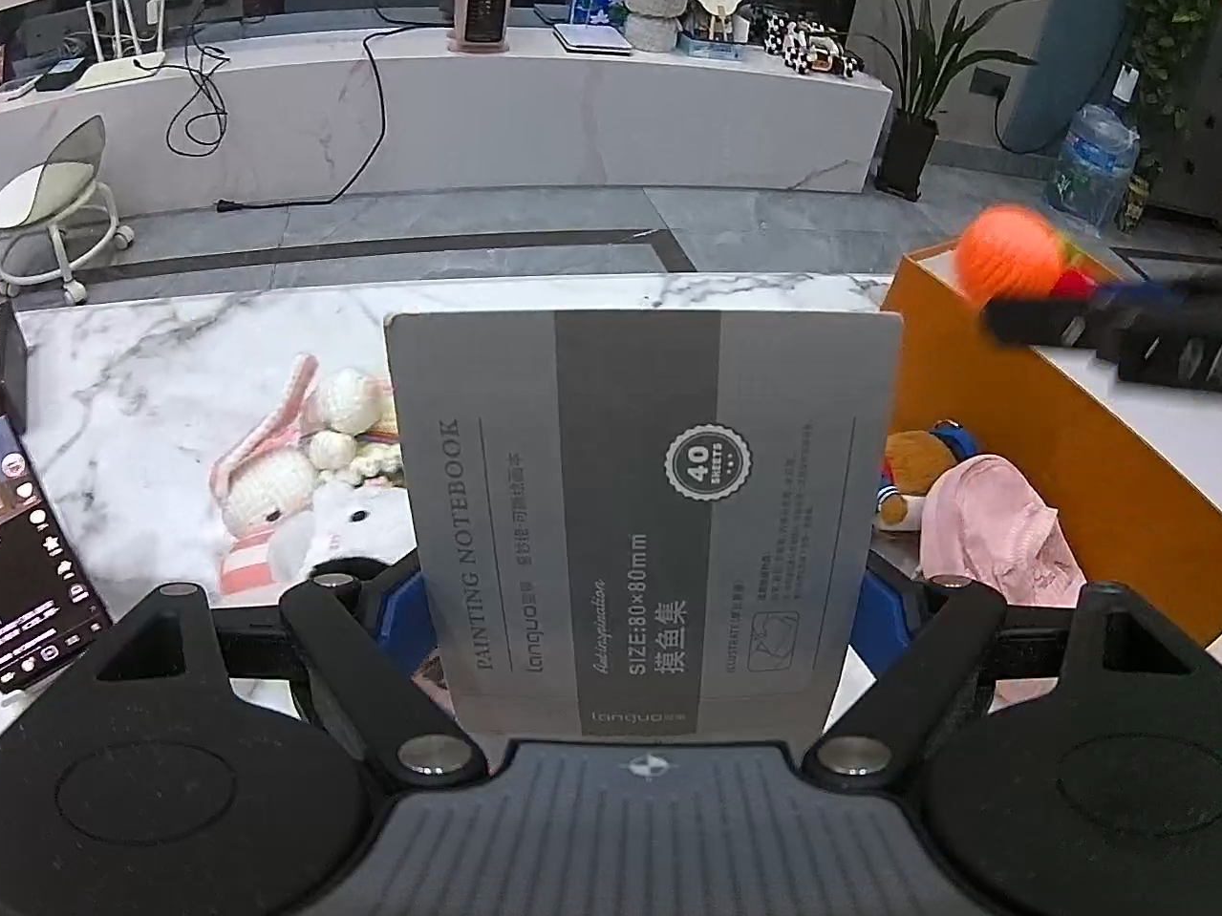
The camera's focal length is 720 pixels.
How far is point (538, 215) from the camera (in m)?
1.44
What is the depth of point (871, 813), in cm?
5.2
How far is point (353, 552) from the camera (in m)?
0.23
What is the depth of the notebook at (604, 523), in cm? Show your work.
Physical span ≈ 7.4 cm
Opposite edges: (414, 517), (868, 532)
Apparent span = sqrt((868 - 414)^2 + (532 - 517)^2) = 454 px
Depth = focal length * physical span / apparent span = 720 * 7.4 / 454 = 11.7 cm
